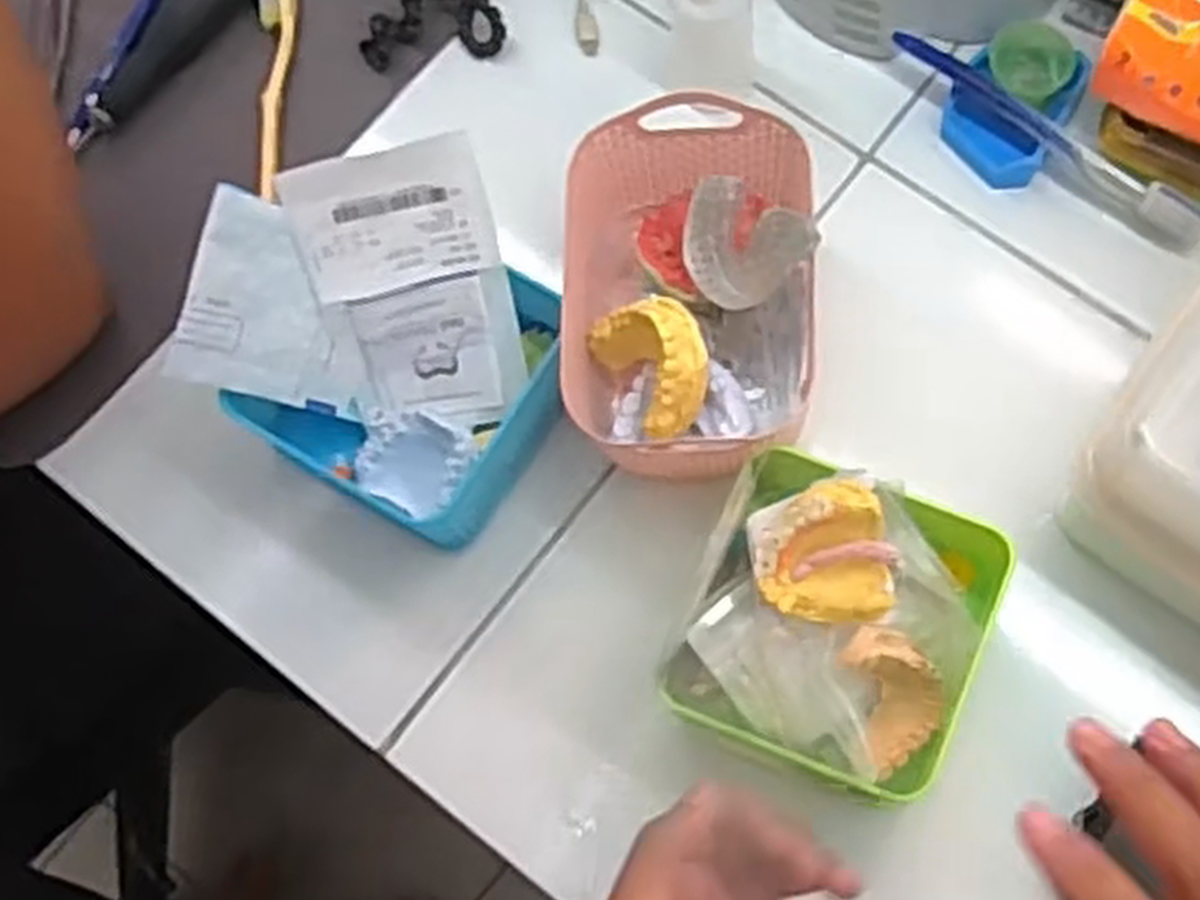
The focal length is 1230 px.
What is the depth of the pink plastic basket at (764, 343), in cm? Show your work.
Opposite edges: (688, 90), (688, 482)
True span ≈ 19.2 cm
Span in the image = 482 - 90 = 392 px
Distance = focal length * true span / span in the image = 1230 * 19.2 / 392 = 60.2 cm
